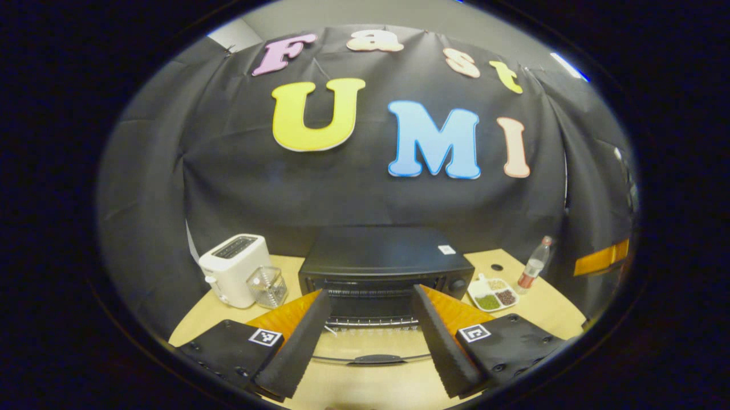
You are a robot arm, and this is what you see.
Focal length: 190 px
Where along the depth axis is pixel (223,266), counting from the camera?
a: 30.9 centimeters
b: 43.4 centimeters
a

the camera and pixel (293,261) less than 100 centimeters apart?
a: No
b: Yes
b

What's the distance to pixel (368,148) from the camera position?
a: 17.7 centimeters
b: 101.7 centimeters
c: 31.7 centimeters
d: 56.8 centimeters
d

depth from camera for pixel (498,179)
a: 58.5 centimeters
b: 32.6 centimeters
c: 18.2 centimeters
a

What's the depth of pixel (318,211) in this frame?
a: 97.6 centimeters
b: 61.9 centimeters
b

Along the viewing direction, how far away is pixel (253,164)?
a: 235.7 centimeters
b: 114.8 centimeters
c: 56.0 centimeters
d: 27.3 centimeters
c

Roughly how far is pixel (253,164) from pixel (293,261) in the actual scene?
a: 12.7 centimeters
b: 83.2 centimeters
c: 44.4 centimeters
d: 23.7 centimeters
c

I'd like the distance from the camera to pixel (417,154).
a: 211.8 centimeters
b: 110.7 centimeters
c: 30.2 centimeters
d: 57.9 centimeters
d

